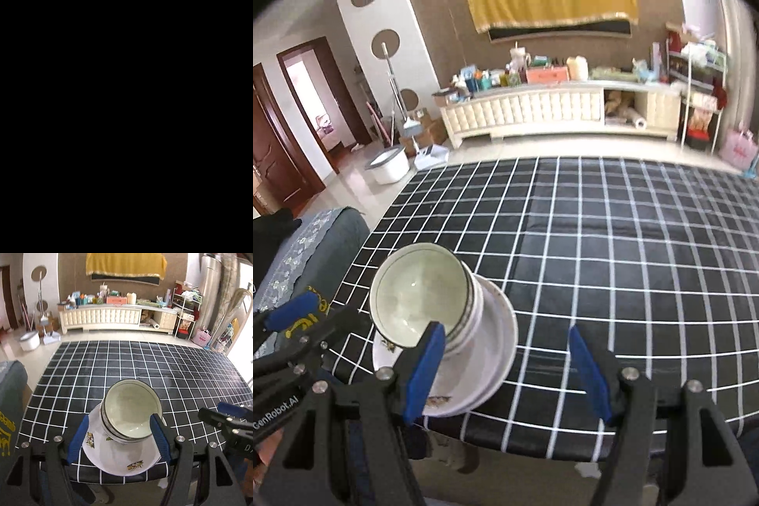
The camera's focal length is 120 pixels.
the white bucket at [29, 340] distance from the cluttered cream cabinet at [117, 315]: 124.2 cm
the black checked table at [175, 373] distance from pixel [26, 317]: 216.8 cm
pixel [207, 429] distance from pixel [36, 379]: 130.4 cm
pixel [141, 304] distance from pixel [116, 377]: 151.0 cm
pixel [82, 377] distance from pixel [34, 309]: 209.8 cm
closer to camera (the black checked table at [175, 373] vs the white bucket at [29, 340]): the black checked table
pixel [116, 377] vs the cluttered cream cabinet at [117, 315] nearer: pixel [116, 377]
